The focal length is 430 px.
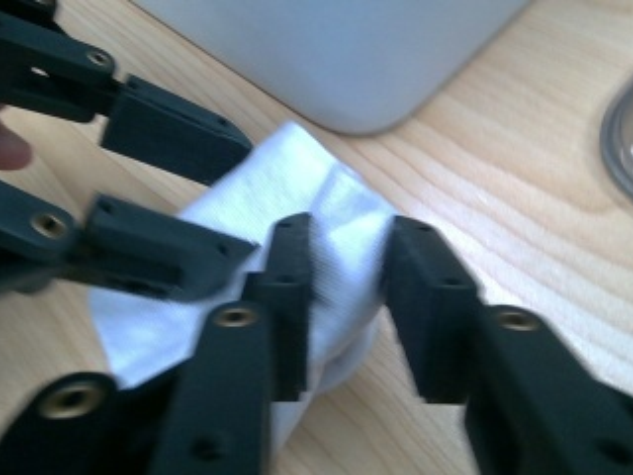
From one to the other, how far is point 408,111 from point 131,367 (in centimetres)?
13.6

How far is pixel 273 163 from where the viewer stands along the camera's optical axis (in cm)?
12.2

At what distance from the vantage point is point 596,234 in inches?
5.86

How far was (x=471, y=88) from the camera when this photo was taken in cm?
18.2

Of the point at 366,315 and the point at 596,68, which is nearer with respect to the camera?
the point at 366,315

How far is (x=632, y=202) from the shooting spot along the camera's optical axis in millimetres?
152

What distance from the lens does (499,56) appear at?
0.619 feet

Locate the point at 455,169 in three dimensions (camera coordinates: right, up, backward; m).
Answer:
(0.054, 0.026, -0.166)

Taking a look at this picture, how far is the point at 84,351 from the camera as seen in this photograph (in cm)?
14.7

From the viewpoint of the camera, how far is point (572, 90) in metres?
0.177

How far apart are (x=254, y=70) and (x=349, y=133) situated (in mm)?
52

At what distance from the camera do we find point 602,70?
17.9 centimetres

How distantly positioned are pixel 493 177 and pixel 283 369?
0.401 ft

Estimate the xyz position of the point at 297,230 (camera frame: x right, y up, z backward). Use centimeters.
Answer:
(-0.4, 0.2, -9.6)

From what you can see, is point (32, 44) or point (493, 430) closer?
point (493, 430)

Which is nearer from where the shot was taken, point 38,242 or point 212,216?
point 38,242
